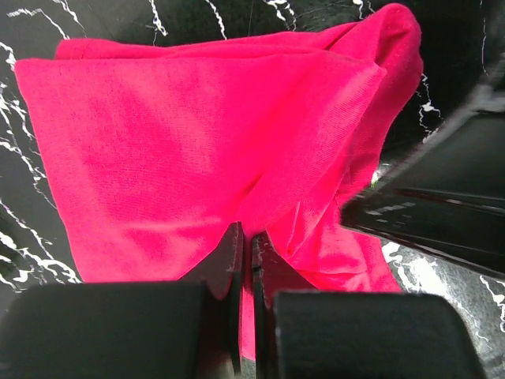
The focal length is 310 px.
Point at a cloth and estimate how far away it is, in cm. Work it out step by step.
Position in the image: (169, 145)
Edge pixels: (49, 185), (380, 149)
Span in pixels = √((380 - 49)² + (185 - 149)²) = 333 px
Real span ≈ 20.2 cm
Depth = focal length · real span / span in pixels = 310 · 20.2 / 333 = 18.8 cm
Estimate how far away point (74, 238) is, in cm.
20.3
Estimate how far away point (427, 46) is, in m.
0.16
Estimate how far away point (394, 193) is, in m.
0.14
